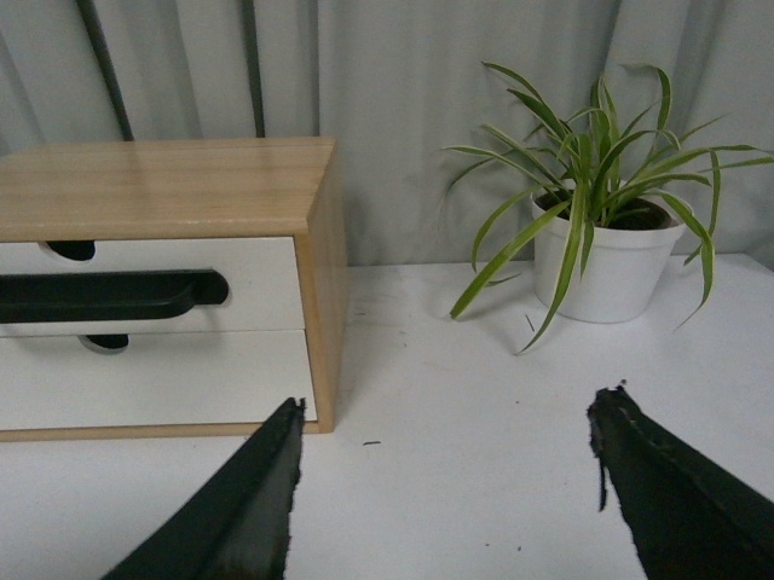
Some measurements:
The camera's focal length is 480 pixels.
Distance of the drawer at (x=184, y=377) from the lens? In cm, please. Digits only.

39.6

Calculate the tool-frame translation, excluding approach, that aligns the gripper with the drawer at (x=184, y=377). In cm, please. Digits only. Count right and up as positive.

(-17.7, -18.7)

